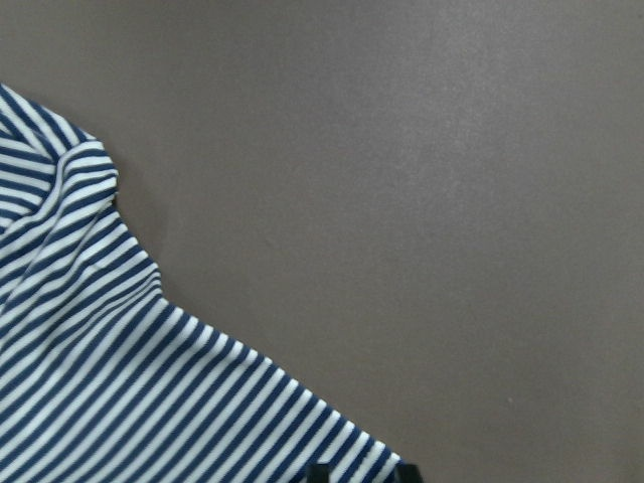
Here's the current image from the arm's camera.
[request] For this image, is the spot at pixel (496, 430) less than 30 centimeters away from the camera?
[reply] Yep.
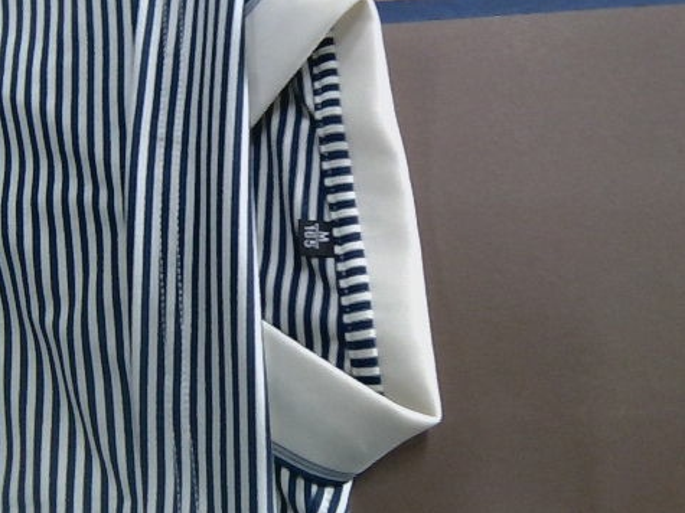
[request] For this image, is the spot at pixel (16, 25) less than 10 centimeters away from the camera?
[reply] Nope.
